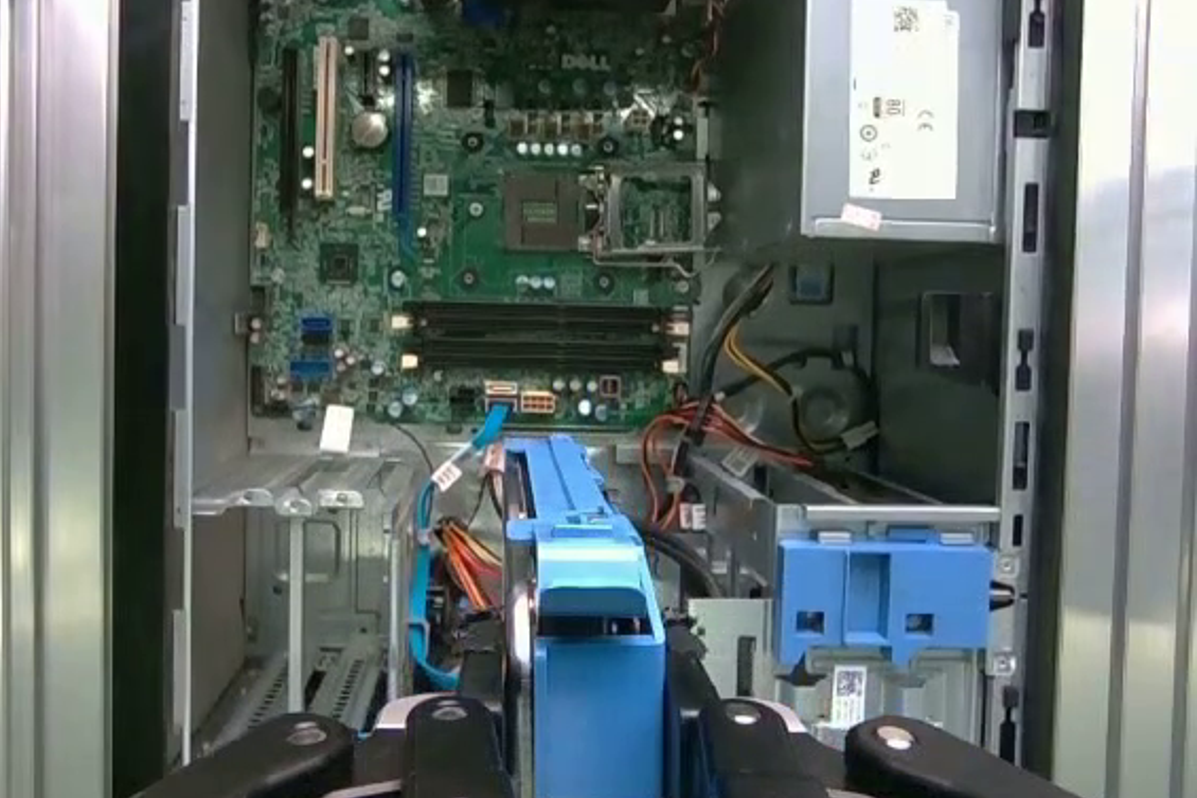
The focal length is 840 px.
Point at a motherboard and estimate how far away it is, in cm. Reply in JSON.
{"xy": [484, 216], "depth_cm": 46.4}
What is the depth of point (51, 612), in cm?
48.0
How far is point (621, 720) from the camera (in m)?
0.13
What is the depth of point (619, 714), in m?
0.13
